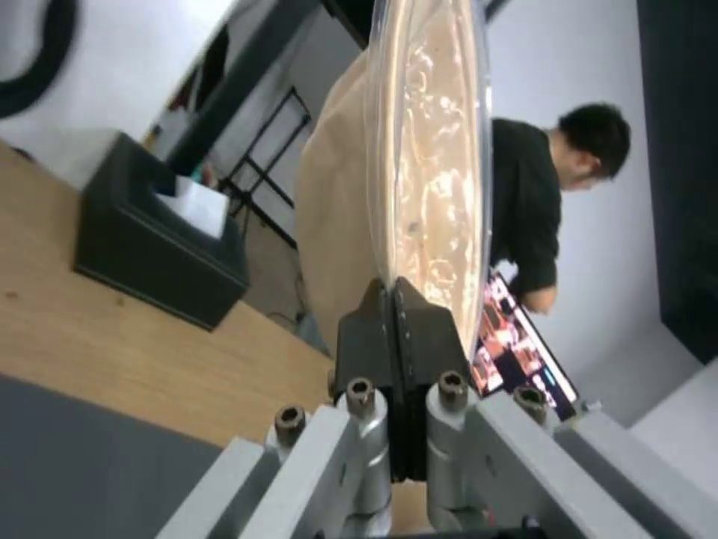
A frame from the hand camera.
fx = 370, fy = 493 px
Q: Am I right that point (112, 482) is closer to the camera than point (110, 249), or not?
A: Yes
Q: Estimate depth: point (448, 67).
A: 17.6 cm
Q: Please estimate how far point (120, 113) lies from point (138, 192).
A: 9.5 cm
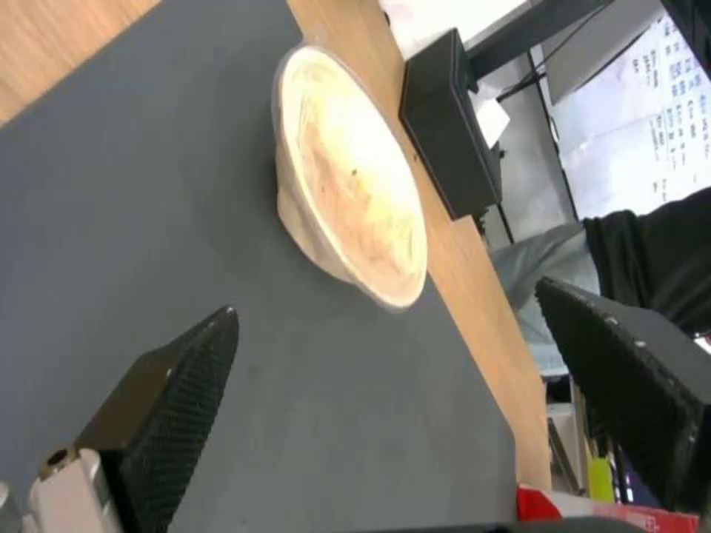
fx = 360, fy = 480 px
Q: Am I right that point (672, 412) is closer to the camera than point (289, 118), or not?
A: Yes
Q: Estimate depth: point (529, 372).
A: 96.6 cm
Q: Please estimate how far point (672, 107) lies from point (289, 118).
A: 280.7 cm
